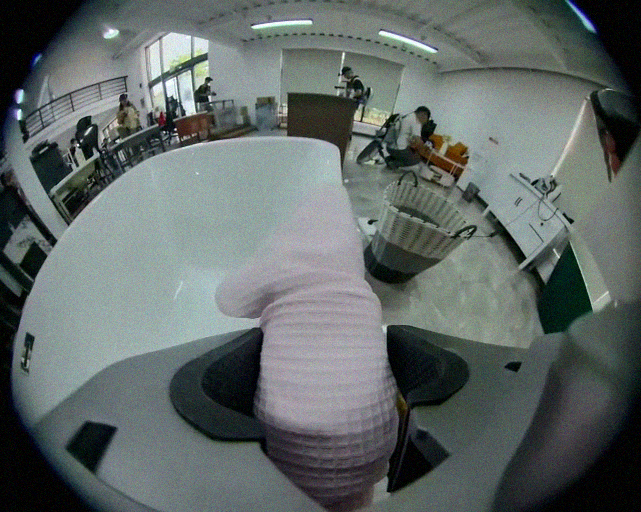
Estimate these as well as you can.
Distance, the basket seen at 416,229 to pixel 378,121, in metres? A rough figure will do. ~5.44 metres
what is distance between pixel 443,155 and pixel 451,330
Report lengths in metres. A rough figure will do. ~2.65 metres
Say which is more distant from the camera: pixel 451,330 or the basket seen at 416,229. Pixel 451,330
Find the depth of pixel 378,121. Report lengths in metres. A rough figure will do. ~3.70 metres
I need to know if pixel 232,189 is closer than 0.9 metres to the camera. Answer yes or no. Yes
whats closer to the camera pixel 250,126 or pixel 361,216 Pixel 361,216
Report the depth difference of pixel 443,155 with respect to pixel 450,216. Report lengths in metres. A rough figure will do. ~1.20 metres
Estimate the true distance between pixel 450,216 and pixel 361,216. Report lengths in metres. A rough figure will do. ~0.63 metres
